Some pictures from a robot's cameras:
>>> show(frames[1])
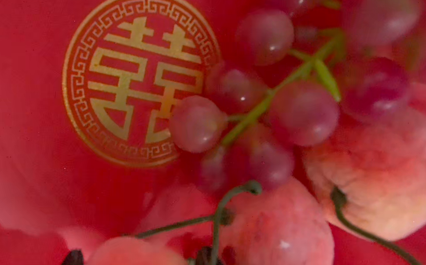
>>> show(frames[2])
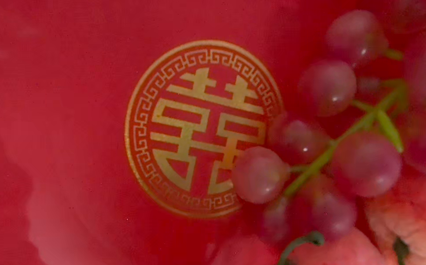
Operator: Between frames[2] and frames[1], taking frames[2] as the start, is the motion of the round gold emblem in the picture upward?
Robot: Yes
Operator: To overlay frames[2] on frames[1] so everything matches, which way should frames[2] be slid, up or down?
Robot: Up
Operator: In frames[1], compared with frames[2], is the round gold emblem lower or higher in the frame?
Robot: Higher
